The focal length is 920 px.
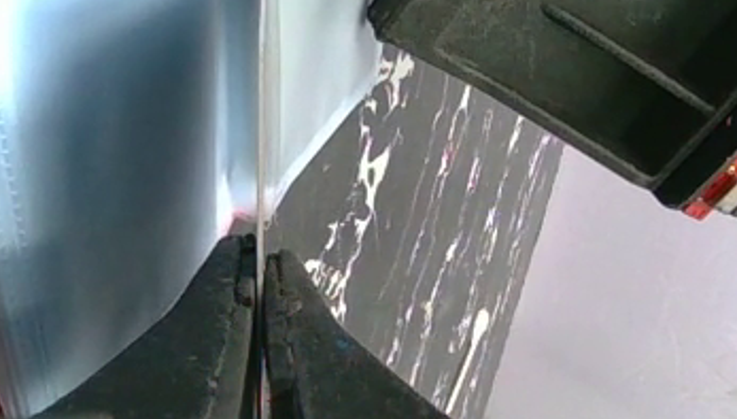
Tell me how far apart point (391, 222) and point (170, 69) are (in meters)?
0.20

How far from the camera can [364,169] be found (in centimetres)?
28.7

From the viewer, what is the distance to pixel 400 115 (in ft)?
1.01

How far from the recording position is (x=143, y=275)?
0.16 meters

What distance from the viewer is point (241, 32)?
16.2 centimetres

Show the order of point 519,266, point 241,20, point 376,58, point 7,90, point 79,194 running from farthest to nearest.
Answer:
point 519,266, point 376,58, point 241,20, point 79,194, point 7,90

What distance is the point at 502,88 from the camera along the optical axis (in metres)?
0.21

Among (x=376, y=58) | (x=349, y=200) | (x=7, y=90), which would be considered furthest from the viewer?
(x=349, y=200)

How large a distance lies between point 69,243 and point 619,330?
2.294ft

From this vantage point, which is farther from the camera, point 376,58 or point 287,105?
point 376,58

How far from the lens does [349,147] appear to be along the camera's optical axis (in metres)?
0.27

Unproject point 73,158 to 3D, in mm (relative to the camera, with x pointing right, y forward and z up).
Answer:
(-43, 128, 7)

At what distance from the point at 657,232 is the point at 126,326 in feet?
2.18

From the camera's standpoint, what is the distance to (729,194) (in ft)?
0.73

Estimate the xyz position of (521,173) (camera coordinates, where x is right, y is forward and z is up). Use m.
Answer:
(0.094, 0.590, 0.023)

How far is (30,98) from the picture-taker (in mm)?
116

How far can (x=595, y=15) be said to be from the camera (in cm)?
20.7

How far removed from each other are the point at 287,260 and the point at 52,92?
0.136ft

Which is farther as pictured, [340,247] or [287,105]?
[340,247]

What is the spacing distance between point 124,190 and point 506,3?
0.10 metres

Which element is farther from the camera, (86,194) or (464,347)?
(464,347)

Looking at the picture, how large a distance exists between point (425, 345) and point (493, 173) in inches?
3.89

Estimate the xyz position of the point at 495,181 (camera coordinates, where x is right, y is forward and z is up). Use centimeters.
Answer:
(6.8, 51.0, 1.6)
